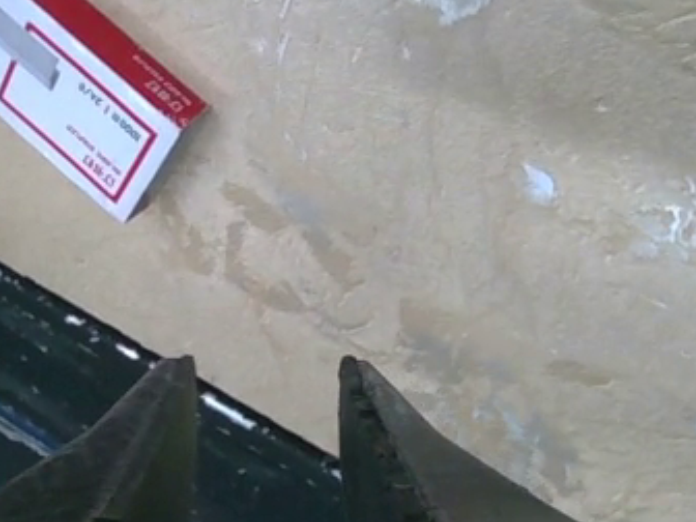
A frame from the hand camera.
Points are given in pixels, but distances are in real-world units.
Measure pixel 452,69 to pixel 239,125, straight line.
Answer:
5.7 centimeters.
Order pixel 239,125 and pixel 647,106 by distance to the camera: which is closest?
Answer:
Pixel 647,106.
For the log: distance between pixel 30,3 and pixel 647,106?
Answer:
14.2 centimeters.
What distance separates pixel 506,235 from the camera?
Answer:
20.9 centimeters.
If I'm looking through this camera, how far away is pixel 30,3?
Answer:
21.1 centimeters.
